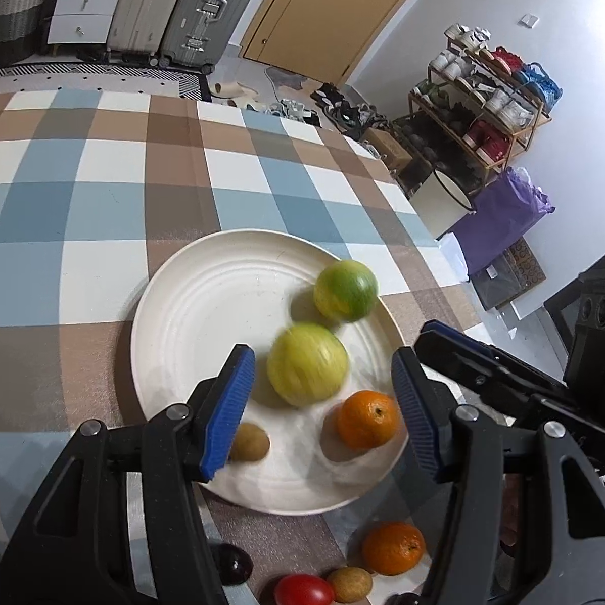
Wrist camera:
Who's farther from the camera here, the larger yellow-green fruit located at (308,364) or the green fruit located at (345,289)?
green fruit

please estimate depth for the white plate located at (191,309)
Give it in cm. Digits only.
18.8

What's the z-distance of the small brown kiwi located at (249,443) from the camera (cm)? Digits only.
14.0

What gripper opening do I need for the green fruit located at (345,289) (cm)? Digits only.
4.7

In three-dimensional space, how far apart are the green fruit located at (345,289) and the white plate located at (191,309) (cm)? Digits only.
10.5

